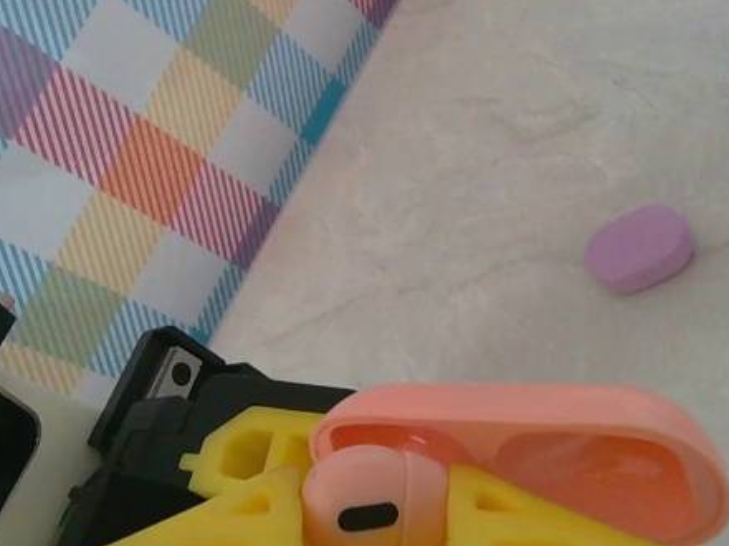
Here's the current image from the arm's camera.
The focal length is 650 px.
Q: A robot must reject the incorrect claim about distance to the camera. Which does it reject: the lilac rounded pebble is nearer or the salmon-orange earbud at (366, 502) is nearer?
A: The lilac rounded pebble is nearer.
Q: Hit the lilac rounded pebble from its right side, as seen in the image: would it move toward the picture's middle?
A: Yes.
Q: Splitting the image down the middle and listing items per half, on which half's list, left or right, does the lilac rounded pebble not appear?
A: Left.
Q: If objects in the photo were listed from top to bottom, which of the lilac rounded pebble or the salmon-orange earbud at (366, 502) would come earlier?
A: The lilac rounded pebble.
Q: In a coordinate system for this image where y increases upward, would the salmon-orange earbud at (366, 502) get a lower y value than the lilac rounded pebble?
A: Yes.
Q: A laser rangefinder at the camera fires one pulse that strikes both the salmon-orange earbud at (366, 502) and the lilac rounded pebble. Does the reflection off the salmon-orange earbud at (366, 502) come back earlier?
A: Yes.
